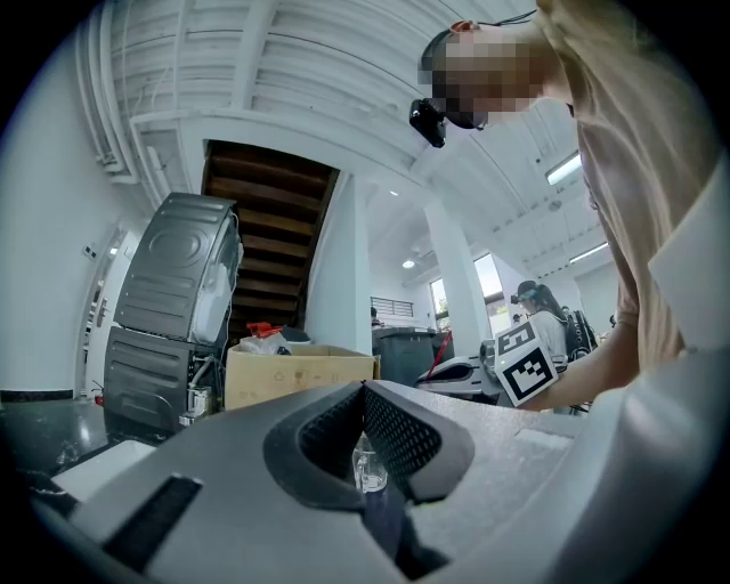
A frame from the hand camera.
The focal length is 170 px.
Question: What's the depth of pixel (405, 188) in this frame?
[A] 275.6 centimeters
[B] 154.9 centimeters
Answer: [B] 154.9 centimeters

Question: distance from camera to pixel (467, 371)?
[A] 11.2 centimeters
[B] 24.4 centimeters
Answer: [B] 24.4 centimeters

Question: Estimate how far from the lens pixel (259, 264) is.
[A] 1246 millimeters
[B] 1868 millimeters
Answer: [B] 1868 millimeters

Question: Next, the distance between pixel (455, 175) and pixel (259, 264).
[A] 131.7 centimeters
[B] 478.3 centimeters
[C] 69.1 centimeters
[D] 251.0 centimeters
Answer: [D] 251.0 centimeters

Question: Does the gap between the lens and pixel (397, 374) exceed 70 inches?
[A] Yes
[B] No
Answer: [B] No

